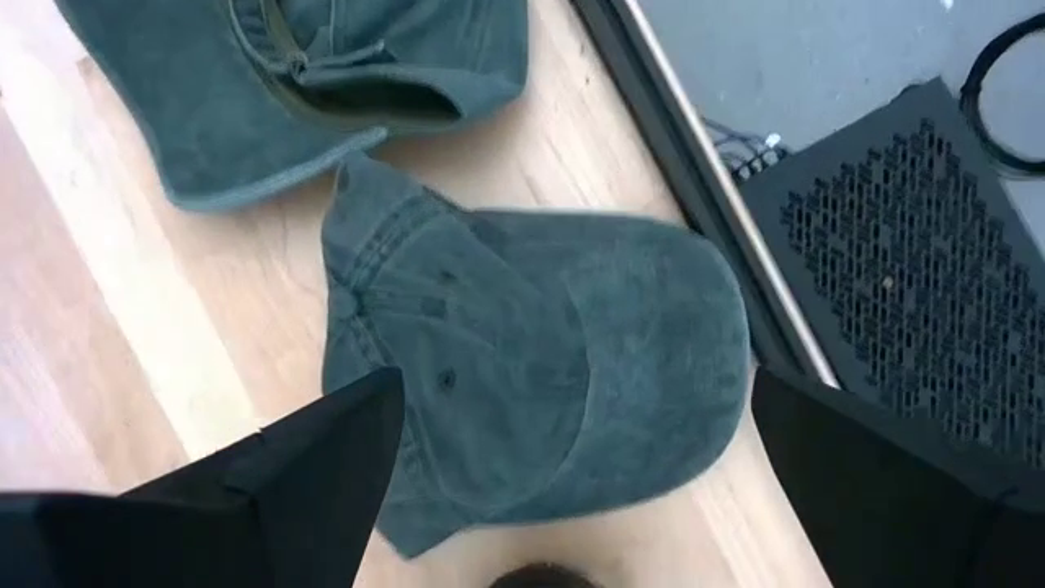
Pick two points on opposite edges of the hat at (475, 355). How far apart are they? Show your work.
True size ≈ 20.5 cm
Endpoints: (325, 357), (748, 352)
Apparent size = √((748 - 325)² + (357 - 352)²) = 423 px
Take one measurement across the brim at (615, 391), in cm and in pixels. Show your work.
True size ≈ 13.9 cm
Endpoints: (611, 217), (619, 506)
Apparent size = √((619 - 611)² + (506 - 217)²) = 289 px
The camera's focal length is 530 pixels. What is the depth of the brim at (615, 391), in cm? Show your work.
Distance = focal length · true size / apparent size = 530 · 13.9 / 289 = 25.5 cm
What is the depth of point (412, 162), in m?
0.28
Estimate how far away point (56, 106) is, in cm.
28.5
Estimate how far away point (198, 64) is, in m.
0.27
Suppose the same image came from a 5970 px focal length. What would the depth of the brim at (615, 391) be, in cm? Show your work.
Distance = focal length · true size / apparent size = 5970 · 13.9 / 289 = 287.1 cm
